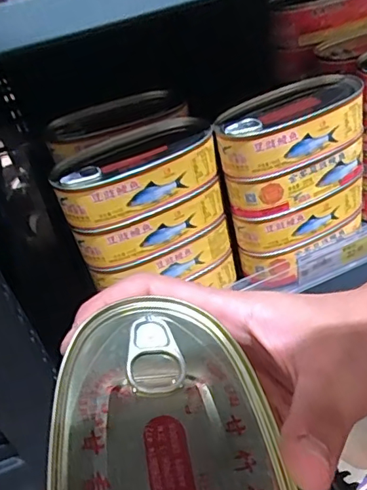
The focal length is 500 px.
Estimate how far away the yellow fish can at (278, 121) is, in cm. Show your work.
Opposite edges: (218, 154), (362, 99)
Physical size ≈ 14.4 cm
Apparent size = sqrt((362 - 218)^2 + (154 - 99)^2) = 154 px
Depth = focal length * physical size / apparent size = 500 * 14.4 / 154 = 46.8 cm
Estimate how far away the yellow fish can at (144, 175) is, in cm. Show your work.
Opposite edges: (59, 203), (214, 143)
Physical size ≈ 15.0 cm
Apparent size = sqrt((214 - 59)^2 + (203 - 143)^2) = 166 px
Depth = focal length * physical size / apparent size = 500 * 15.0 / 166 = 45.2 cm
